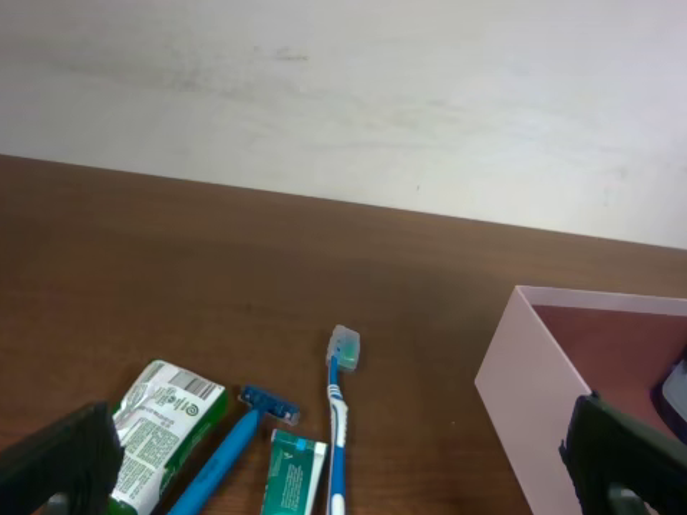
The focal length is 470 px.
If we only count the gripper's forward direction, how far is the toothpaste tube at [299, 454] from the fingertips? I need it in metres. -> 0.12 m.
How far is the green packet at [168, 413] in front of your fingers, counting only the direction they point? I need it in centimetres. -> 12 cm.
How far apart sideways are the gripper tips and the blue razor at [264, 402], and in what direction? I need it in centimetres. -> Left by 5 cm.
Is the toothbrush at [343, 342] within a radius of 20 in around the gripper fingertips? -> Yes.
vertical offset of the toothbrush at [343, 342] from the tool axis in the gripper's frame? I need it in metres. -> Down by 0.14 m.
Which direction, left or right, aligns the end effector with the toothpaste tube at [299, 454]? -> Left.
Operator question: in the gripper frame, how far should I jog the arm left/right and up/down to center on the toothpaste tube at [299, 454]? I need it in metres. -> Left by 0.03 m and down by 0.15 m.
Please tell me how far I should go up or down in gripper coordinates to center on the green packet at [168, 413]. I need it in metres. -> Down by 0.12 m.
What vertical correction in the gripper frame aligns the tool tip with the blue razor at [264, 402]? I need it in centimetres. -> Down by 14 cm.
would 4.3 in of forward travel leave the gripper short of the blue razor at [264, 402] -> Yes.
